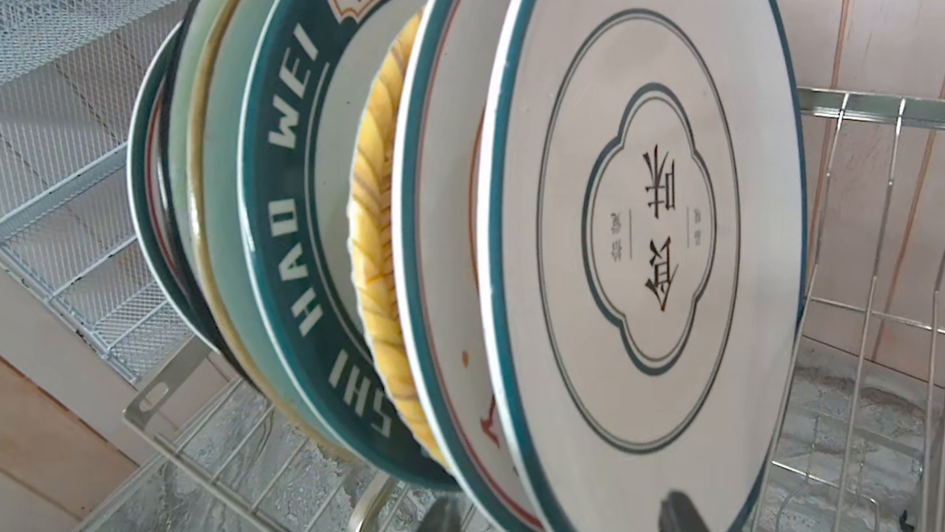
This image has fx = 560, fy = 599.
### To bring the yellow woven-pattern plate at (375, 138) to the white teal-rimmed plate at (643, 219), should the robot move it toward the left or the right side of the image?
right

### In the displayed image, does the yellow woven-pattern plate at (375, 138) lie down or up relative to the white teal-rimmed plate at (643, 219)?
up

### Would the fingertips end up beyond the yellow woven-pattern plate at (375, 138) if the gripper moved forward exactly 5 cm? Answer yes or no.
no

